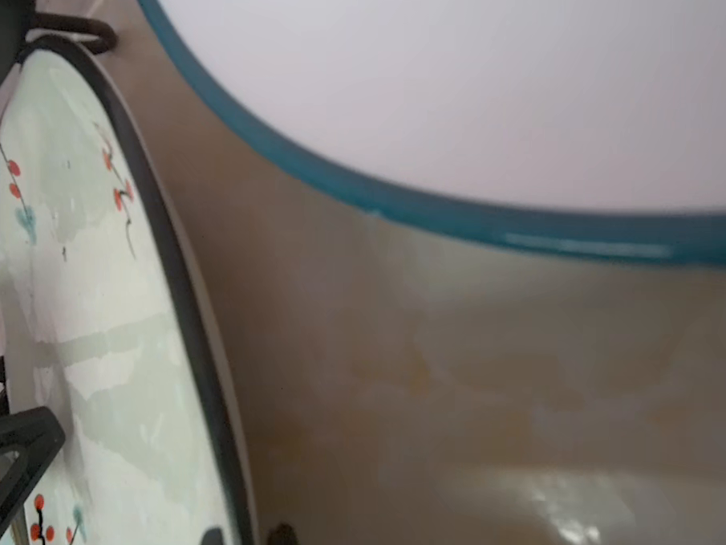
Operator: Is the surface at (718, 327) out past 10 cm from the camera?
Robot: No
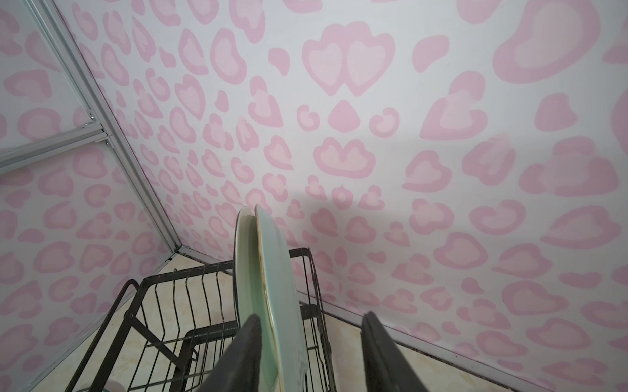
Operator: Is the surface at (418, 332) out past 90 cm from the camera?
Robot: No
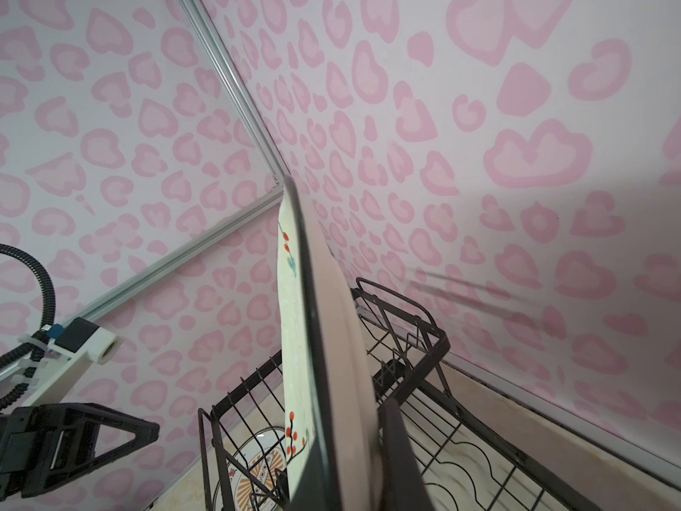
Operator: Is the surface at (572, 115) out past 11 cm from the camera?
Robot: Yes
